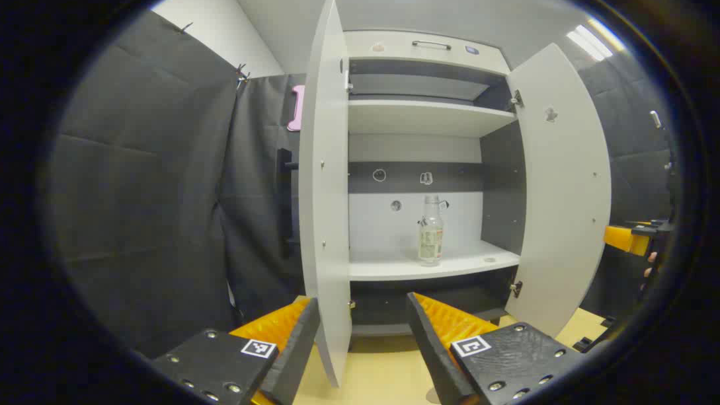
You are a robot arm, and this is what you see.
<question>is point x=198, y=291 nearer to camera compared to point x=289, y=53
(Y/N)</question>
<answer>Y</answer>
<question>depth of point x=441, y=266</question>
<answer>around 20.1 inches</answer>
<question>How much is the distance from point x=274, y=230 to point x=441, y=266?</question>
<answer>around 28.6 inches</answer>
